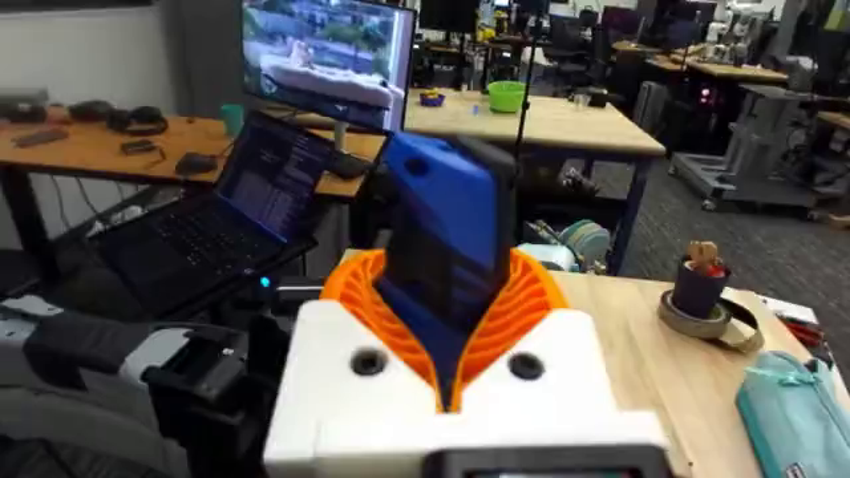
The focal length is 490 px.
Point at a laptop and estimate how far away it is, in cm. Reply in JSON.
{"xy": [214, 238], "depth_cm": 92.4}
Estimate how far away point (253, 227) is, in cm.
94.7
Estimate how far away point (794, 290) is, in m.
2.706
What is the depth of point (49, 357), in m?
0.376
